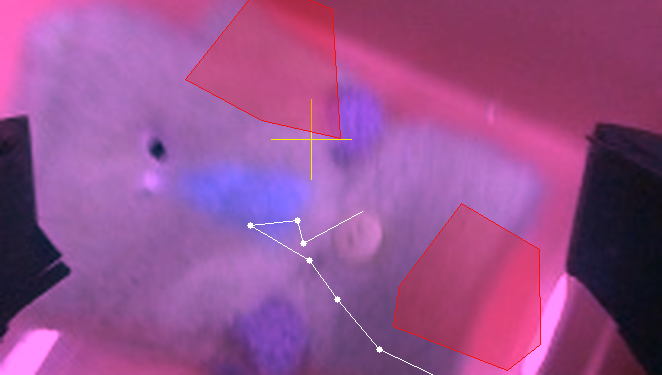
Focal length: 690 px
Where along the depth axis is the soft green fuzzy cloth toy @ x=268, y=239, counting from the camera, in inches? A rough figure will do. roughly 5 inches
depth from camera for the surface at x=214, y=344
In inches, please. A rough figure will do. roughly 6 inches
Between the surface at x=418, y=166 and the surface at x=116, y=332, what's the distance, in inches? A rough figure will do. roughly 3 inches
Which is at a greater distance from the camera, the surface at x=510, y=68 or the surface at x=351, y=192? the surface at x=510, y=68
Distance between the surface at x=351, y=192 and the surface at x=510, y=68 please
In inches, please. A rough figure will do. roughly 2 inches
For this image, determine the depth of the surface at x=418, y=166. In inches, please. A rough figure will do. roughly 6 inches
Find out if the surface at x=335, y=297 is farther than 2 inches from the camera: yep
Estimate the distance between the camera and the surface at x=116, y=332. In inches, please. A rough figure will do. roughly 5 inches
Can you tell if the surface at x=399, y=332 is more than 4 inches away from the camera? yep
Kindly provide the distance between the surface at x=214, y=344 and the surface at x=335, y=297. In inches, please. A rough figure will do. roughly 1 inch
